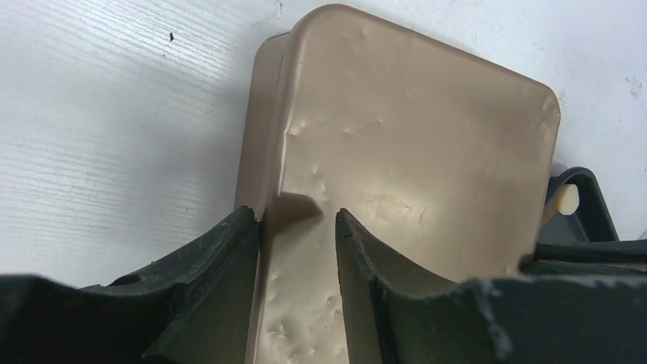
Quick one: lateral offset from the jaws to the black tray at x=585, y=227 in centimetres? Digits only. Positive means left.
-31.5
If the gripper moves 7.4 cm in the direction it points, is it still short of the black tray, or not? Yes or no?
Yes
